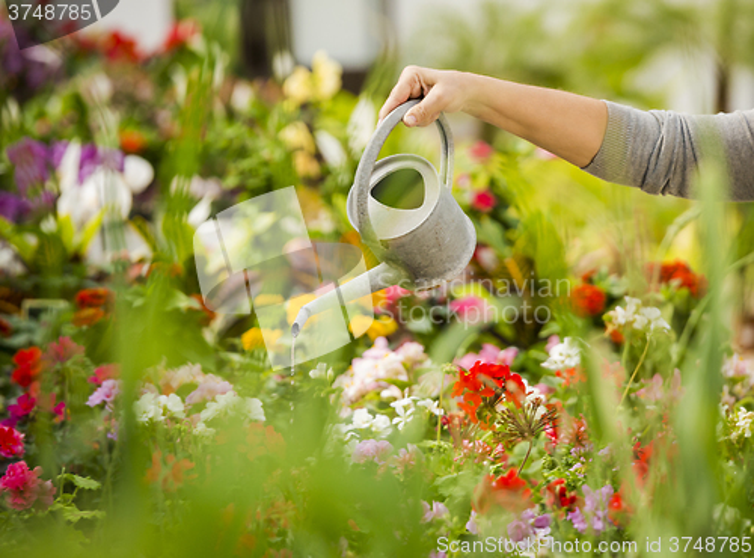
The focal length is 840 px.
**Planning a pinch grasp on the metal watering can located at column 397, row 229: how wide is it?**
163 millimetres

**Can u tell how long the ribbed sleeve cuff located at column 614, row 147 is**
112 millimetres

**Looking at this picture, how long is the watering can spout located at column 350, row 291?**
156 millimetres

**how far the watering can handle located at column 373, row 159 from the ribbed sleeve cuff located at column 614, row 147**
433 millimetres

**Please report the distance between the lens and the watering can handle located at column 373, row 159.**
935 millimetres

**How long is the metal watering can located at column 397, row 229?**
326 millimetres

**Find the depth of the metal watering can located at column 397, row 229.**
1021 millimetres

